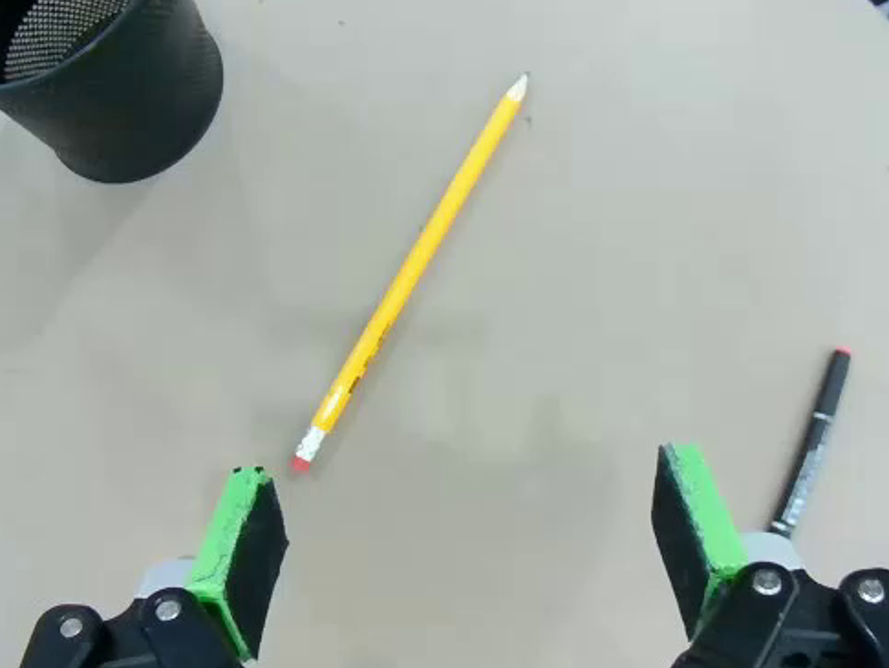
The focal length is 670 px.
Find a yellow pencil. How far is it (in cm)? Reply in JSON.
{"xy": [414, 275], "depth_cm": 24.7}
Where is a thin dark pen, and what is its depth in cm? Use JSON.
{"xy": [807, 440], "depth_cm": 26.5}
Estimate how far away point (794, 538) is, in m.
0.263
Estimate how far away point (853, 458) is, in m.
0.271
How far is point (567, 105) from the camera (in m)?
0.264
